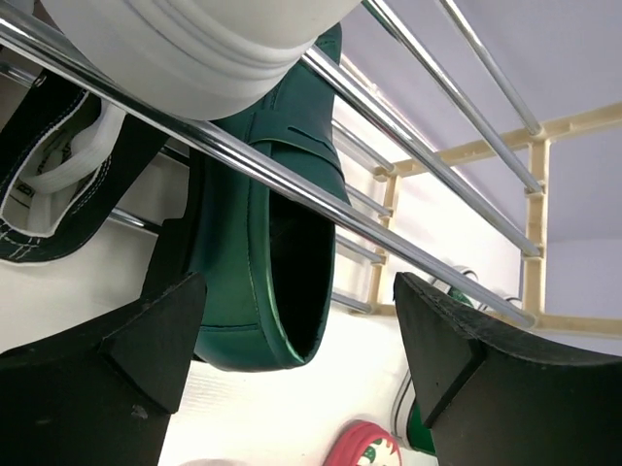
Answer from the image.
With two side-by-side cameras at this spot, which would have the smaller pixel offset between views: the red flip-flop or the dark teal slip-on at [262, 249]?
the red flip-flop
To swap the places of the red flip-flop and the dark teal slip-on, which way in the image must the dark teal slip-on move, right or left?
right
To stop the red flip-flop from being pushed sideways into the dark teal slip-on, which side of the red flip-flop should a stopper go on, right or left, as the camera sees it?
left
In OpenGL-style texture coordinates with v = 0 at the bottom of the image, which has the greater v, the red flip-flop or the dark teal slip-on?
the dark teal slip-on
